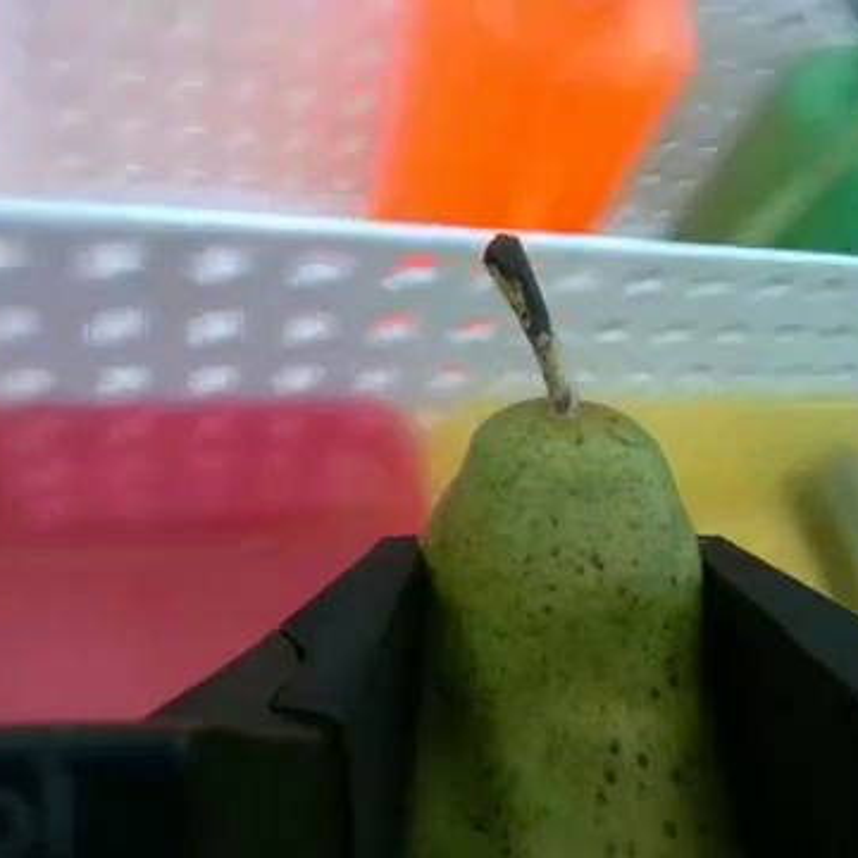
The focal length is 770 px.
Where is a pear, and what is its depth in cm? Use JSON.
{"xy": [558, 625], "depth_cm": 8.0}
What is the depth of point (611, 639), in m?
0.08
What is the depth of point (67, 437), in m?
0.18
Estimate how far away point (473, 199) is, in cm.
21.2
